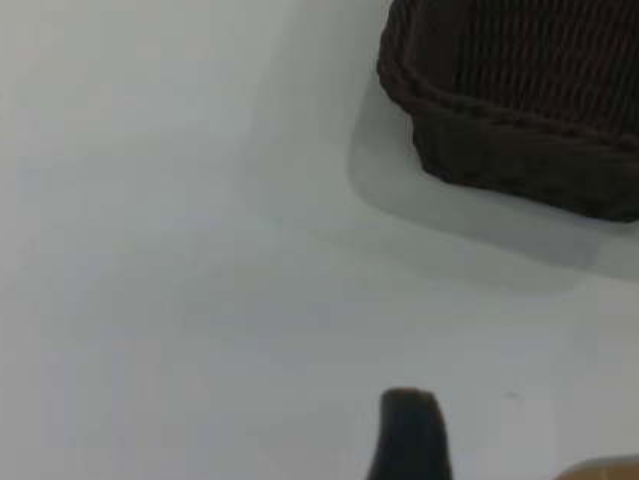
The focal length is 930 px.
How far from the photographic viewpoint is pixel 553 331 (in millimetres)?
502

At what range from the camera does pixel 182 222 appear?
0.528 meters

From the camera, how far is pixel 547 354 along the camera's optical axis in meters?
0.497

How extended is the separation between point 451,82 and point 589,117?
0.083 meters

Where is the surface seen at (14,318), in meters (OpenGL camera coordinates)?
(-0.164, -0.042, -0.502)

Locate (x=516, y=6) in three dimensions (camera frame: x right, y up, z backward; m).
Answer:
(0.123, 0.145, -0.582)

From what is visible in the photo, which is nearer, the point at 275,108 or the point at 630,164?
the point at 630,164

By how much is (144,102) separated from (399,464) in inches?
19.06

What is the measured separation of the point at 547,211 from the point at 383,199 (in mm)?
94

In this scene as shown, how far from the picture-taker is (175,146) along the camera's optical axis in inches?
21.60

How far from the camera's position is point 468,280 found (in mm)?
515

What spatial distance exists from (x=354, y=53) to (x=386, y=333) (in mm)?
184

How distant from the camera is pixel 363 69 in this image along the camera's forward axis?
0.574 m

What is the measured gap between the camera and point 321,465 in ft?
1.546

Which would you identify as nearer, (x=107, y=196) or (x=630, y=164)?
(x=630, y=164)

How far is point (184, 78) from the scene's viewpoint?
569 mm

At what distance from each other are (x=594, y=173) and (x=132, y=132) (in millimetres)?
264

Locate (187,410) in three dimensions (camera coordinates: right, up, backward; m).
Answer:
(-0.068, -0.089, -0.482)

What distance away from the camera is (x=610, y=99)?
0.554 m

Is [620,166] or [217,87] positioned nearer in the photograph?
[620,166]
